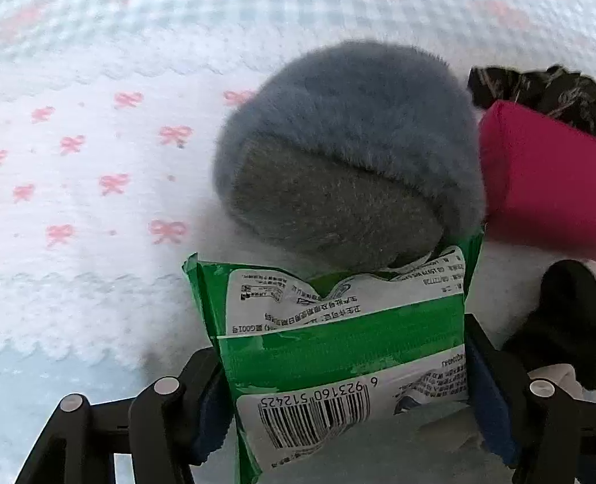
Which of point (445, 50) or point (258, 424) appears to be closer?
point (258, 424)

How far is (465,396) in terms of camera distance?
8.7cm

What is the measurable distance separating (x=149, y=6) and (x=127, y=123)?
0.09m

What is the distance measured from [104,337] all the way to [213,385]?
0.227ft

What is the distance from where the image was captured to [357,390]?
0.285 ft

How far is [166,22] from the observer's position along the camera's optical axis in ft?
0.55

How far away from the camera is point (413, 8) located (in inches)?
7.42

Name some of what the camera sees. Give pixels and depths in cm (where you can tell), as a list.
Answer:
- grey-blue fluffy hat (351, 147)
- green tissue pack (339, 336): 8.7 cm

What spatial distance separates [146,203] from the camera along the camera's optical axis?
14.0 cm

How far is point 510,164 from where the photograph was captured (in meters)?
0.12

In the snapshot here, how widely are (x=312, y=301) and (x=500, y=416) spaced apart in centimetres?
5.5

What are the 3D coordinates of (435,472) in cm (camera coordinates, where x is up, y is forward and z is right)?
(-10.0, 11.9, 5.5)

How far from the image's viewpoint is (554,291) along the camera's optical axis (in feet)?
0.42

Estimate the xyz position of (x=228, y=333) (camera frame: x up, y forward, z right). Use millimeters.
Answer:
(-23, 87, -18)

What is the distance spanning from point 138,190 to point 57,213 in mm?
44

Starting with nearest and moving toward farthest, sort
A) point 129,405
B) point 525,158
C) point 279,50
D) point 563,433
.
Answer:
1. point 563,433
2. point 129,405
3. point 525,158
4. point 279,50

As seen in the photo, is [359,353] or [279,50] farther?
[279,50]

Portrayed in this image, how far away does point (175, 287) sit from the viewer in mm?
132
